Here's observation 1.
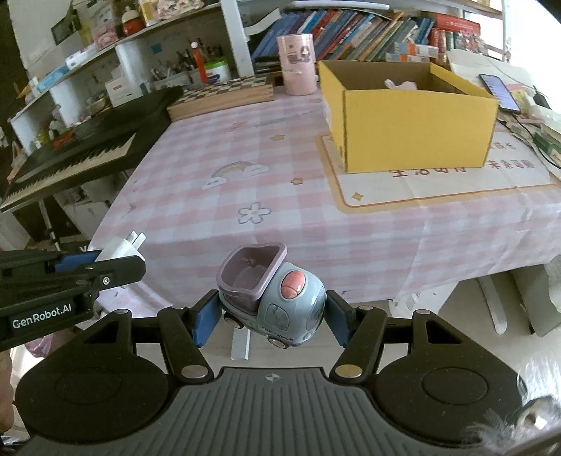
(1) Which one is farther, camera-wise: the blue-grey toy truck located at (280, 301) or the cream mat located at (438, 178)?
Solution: the cream mat
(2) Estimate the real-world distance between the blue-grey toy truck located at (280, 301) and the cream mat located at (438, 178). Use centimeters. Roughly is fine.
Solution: roughly 32 cm
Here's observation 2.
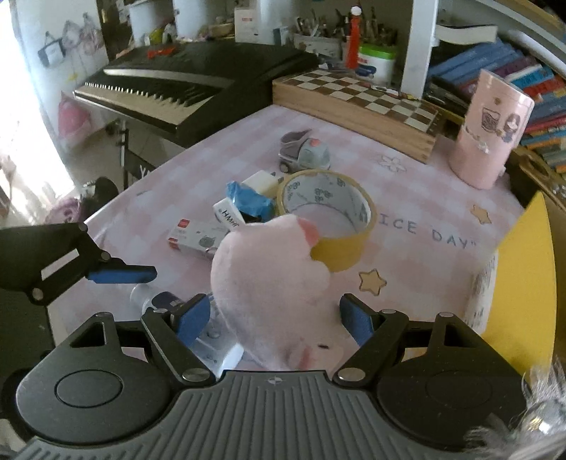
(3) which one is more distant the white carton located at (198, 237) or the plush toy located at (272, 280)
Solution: the white carton
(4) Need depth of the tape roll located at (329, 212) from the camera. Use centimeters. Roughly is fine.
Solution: roughly 26 cm
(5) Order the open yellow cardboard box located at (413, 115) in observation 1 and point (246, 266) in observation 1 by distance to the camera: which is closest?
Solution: point (246, 266) in observation 1
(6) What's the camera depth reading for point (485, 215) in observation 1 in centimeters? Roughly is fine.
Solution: roughly 26 cm
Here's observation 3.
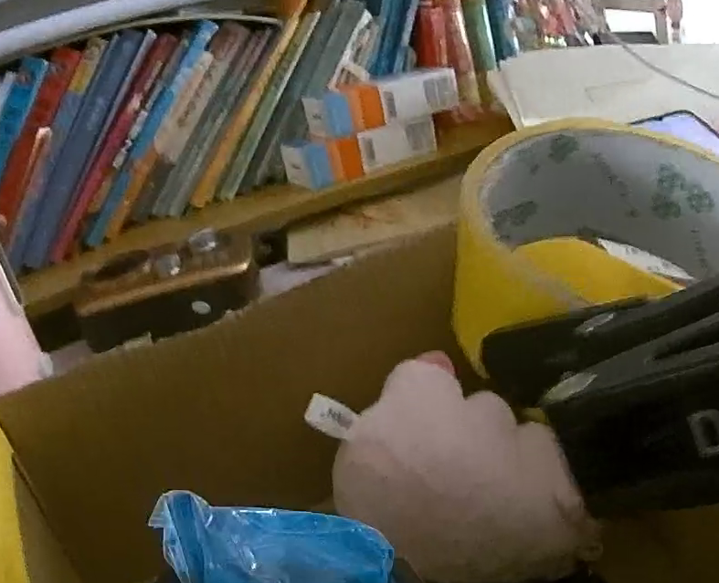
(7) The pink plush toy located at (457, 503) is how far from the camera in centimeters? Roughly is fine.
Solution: roughly 23 cm
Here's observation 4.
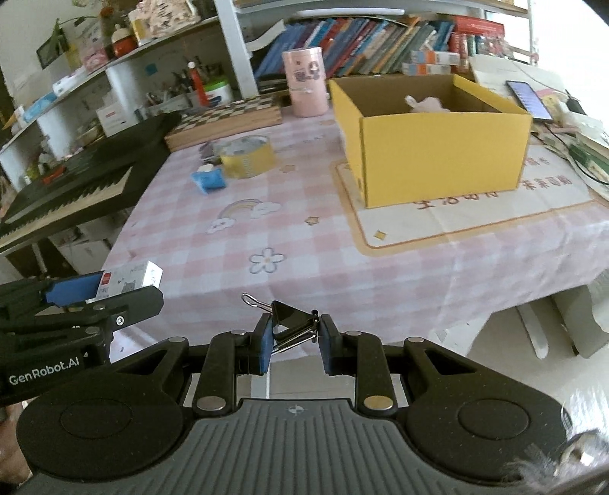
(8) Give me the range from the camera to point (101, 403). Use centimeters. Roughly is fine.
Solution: roughly 5 cm
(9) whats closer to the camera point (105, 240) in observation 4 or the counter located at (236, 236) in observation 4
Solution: the counter located at (236, 236) in observation 4
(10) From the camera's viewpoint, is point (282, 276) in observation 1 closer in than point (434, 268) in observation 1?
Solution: yes
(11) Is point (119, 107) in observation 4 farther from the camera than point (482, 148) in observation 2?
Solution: yes
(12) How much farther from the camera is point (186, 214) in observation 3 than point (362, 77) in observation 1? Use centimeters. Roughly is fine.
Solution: 22 cm
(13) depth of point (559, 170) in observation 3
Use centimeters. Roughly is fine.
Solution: roughly 19 cm
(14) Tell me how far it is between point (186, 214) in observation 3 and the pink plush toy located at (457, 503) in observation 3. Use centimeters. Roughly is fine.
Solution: roughly 47 cm
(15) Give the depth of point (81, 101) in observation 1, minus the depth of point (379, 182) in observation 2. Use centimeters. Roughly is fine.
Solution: 57 cm
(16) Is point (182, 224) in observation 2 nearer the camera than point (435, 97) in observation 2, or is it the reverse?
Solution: point (182, 224) in observation 2
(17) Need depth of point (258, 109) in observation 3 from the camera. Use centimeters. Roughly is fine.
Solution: roughly 63 cm
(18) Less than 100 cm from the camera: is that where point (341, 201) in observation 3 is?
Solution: yes
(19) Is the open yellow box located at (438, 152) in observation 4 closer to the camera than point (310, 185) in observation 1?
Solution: yes
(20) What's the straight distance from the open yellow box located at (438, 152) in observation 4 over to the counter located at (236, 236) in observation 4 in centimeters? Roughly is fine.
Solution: roughly 26 cm
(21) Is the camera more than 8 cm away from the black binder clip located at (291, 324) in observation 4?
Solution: yes
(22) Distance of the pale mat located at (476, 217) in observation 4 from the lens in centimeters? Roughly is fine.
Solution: roughly 29 cm
